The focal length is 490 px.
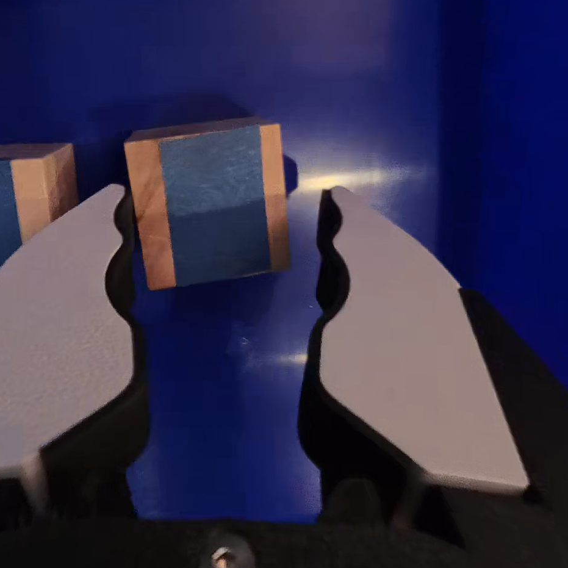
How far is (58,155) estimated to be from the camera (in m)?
0.121

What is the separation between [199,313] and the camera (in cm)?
17.5

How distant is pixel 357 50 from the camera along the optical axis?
0.152m

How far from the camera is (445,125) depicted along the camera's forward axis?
168mm

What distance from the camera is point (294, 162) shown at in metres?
0.161
